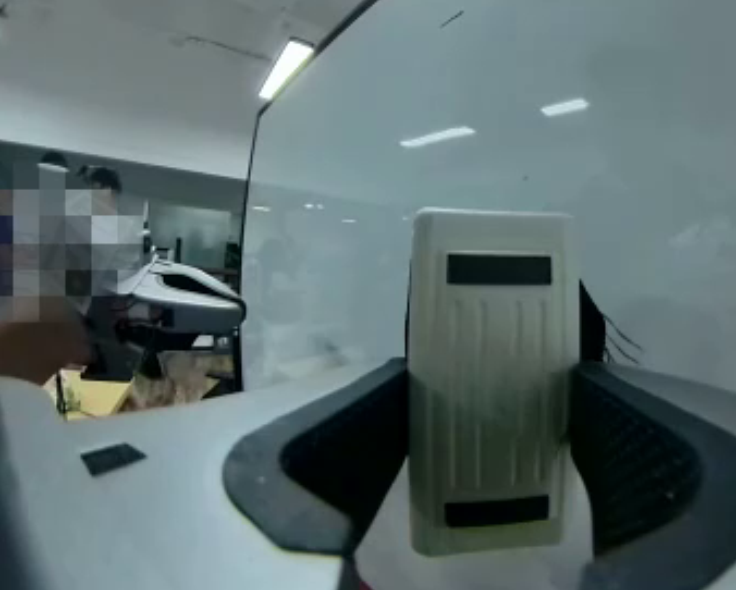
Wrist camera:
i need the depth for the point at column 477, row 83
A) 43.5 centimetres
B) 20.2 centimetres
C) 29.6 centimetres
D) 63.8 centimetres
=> B)
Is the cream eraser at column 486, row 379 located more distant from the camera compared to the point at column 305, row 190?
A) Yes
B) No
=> B)
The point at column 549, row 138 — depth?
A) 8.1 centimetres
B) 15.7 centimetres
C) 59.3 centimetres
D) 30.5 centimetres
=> B)
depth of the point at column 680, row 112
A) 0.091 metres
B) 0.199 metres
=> A)
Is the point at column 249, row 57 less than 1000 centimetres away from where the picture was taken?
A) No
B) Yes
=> B)
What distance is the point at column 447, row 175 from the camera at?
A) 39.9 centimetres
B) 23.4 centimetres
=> B)
